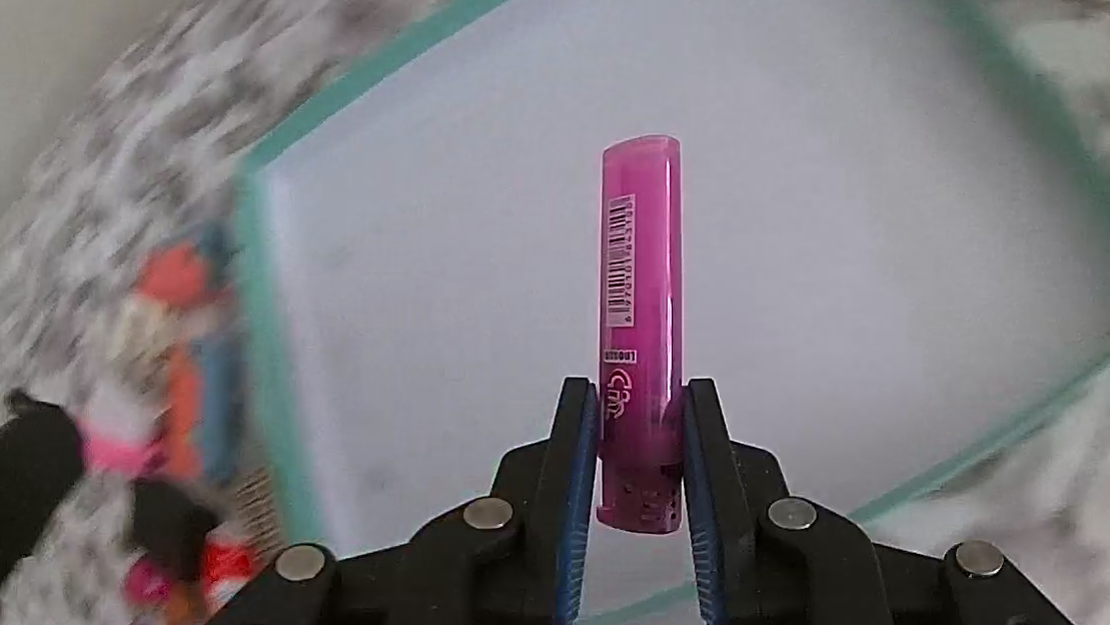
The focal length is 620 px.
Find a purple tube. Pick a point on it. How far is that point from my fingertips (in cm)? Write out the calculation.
Where the fingertips would meet: pixel (635, 403), depth ≈ 12.9 cm
Purple tube: pixel (639, 289), depth ≈ 11.9 cm
Forward = object depth − fingertip depth = 11.9 − 12.9 = -1.0 cm
Right of the fingertips ≈ 0.1 cm
Down from the fingertips ≈ -2.6 cm
Total distance = √(forward² + right² + down²) = √((-1.0)² + 0.1² + (-2.6)²) = 2.8 cm
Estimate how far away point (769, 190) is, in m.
0.20
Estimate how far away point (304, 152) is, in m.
0.26
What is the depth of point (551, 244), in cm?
21.8
